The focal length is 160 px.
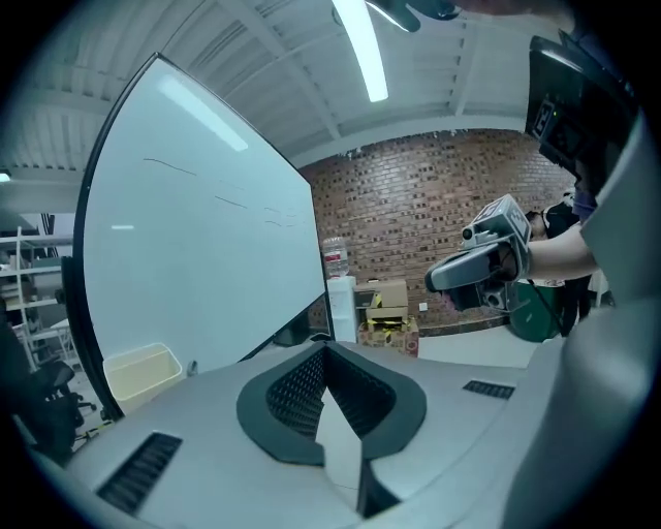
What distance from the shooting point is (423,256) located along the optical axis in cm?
156.8

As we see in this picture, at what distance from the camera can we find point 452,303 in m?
0.191

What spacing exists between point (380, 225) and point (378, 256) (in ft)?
1.194

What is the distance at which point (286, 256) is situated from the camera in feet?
2.382

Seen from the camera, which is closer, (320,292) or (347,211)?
(320,292)

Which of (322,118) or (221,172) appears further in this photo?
(322,118)

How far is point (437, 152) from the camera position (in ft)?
4.641

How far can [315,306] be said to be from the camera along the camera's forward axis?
6.839 feet

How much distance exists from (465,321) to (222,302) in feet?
7.368

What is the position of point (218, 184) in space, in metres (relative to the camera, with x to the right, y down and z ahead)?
(-0.321, -0.221, 0.391)

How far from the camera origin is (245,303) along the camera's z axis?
0.441m

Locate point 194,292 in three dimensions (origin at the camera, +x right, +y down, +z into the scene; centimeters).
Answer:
(-30.2, 8.2, 29.5)

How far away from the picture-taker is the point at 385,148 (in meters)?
1.650

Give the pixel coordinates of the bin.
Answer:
(139,371)

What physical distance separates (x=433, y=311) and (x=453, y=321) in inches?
11.76

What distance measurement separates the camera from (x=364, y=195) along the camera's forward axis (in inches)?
70.58

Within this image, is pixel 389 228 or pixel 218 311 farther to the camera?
pixel 389 228

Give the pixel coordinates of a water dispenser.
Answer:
(340, 305)

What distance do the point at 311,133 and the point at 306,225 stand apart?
6.131ft
